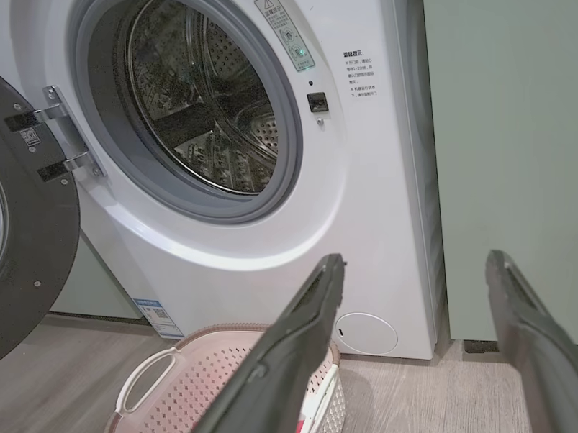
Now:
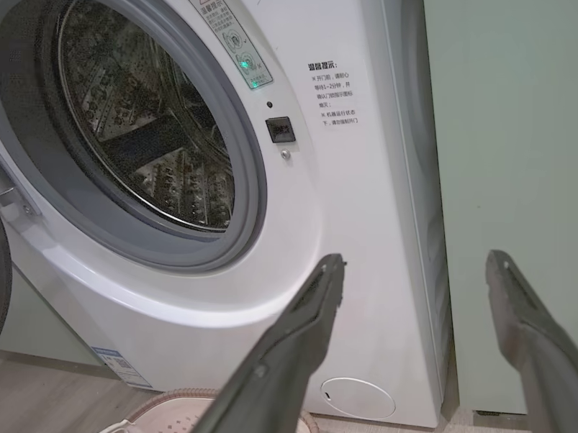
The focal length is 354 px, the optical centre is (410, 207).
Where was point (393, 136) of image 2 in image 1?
[401, 105]
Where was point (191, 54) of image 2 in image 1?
[254, 45]
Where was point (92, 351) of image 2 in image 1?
[133, 303]
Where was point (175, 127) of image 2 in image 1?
[205, 113]
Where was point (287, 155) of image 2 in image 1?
[321, 122]
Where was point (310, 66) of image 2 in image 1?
[344, 54]
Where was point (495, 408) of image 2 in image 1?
[479, 336]
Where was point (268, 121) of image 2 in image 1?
[309, 95]
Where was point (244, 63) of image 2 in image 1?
[294, 52]
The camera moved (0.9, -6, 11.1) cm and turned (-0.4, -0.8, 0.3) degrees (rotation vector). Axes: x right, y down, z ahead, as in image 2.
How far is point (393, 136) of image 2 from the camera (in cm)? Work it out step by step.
In image 1: (401, 105)
Lens distortion: small
Without the rotation = (401, 105) rotated by (0.4, 0.8, -0.3) degrees = (405, 102)
Disparity in y = 102 − 136 = -34 px
Pixels from centre = 102 − 207 = -105 px
Depth = (focal length × move down − pixels from centre × move ahead) / disparity = (354 × (-6) − (-105) × 11.1) / (-34) = (-2124 − (-1165.5)) / (-34) = -958.5 / (-34) = 28.2 cm
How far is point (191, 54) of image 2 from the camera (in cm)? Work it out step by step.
In image 1: (254, 45)
Lens distortion: small
Without the rotation = (254, 45) rotated by (0.4, 0.8, -0.3) degrees = (259, 44)
Disparity in x = 259 − 191 = 68 px
Pixels from centre = 259 − 410 = -151 px
Depth = (focal length × move right − pixels from centre × move ahead) / disparity = (354 × 0.9 − (-151) × 11.1) / 68 = (318.6 − (-1676.1)) / 68 = 1994.7 / 68 = 29.3 cm
